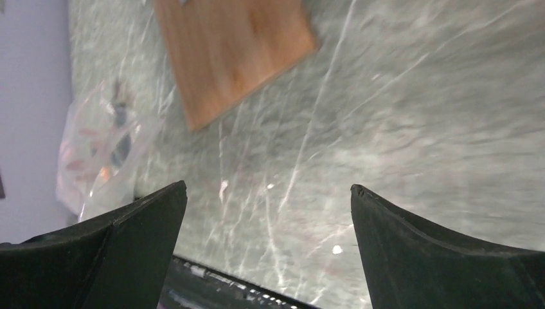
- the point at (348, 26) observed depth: 11.0in
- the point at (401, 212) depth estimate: 4.0in
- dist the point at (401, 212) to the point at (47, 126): 33.5in
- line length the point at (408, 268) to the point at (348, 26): 10.1in
